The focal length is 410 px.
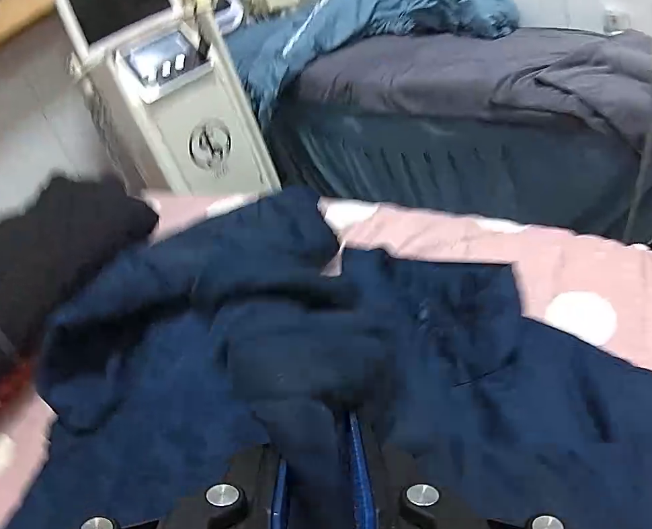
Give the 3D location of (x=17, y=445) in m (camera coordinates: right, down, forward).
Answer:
(-0.383, 0.212, 0.365)

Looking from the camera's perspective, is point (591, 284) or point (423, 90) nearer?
point (591, 284)

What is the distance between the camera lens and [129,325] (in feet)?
1.200

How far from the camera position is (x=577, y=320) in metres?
0.330

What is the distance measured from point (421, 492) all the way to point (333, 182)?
1431mm

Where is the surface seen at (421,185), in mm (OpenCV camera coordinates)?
(257, -216, 1079)

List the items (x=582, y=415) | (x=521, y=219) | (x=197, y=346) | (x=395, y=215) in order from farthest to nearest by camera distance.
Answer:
1. (x=521, y=219)
2. (x=395, y=215)
3. (x=197, y=346)
4. (x=582, y=415)

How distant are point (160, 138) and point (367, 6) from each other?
0.897 metres

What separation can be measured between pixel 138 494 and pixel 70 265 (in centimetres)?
32.6

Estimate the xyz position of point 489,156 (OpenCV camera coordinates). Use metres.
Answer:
(0.349, -0.239, 0.821)

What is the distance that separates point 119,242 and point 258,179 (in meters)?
0.806

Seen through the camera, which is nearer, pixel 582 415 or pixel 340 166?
pixel 582 415

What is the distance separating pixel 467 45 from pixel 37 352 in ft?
3.978

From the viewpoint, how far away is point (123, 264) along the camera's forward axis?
15.61 inches

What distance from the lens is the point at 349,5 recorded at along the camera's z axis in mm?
1268

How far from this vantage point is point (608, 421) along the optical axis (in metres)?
0.202

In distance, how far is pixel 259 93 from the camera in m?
1.244

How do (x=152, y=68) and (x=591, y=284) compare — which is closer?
(x=591, y=284)

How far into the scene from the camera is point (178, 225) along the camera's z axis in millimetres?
610

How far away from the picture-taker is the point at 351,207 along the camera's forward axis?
53.8cm

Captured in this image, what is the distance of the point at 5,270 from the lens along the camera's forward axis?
0.418 metres

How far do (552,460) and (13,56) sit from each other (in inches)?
66.34

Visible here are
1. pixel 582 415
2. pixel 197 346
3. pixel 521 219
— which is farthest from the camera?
pixel 521 219
